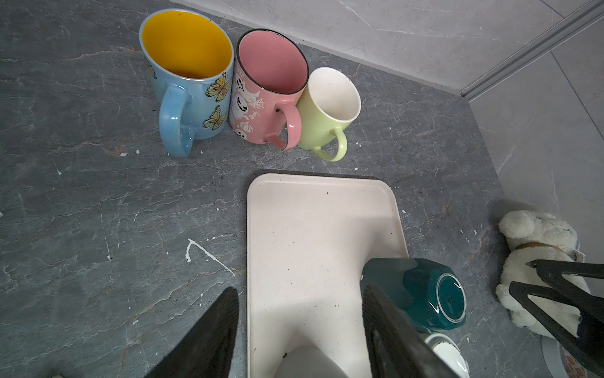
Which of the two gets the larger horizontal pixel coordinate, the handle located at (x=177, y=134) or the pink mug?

the pink mug

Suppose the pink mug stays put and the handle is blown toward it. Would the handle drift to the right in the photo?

yes

